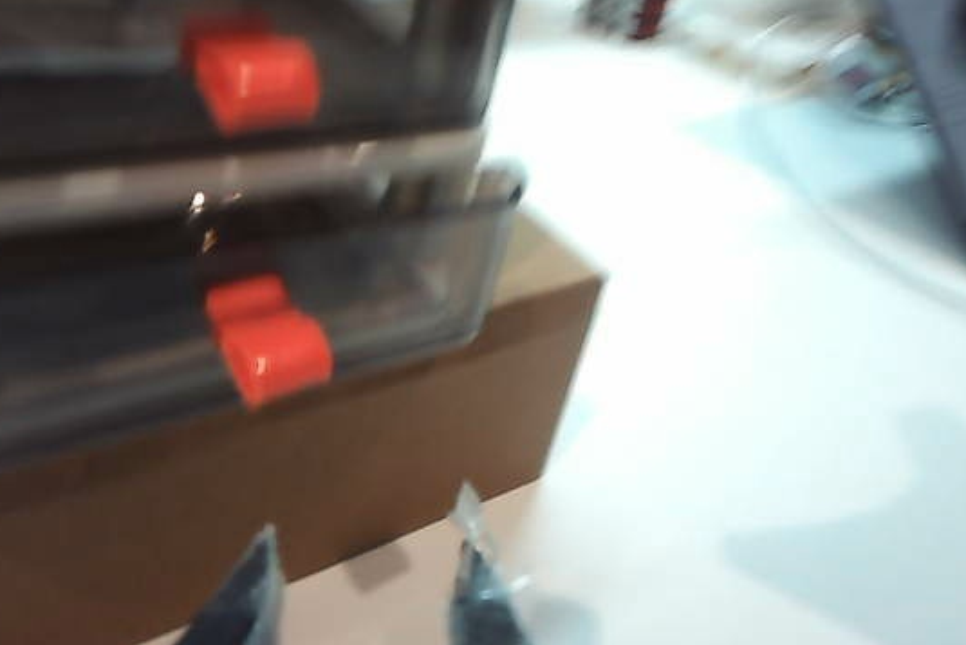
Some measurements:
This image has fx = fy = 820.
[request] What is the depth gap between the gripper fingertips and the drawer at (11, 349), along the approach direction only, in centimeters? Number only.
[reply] 6
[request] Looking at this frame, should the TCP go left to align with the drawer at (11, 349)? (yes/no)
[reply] yes
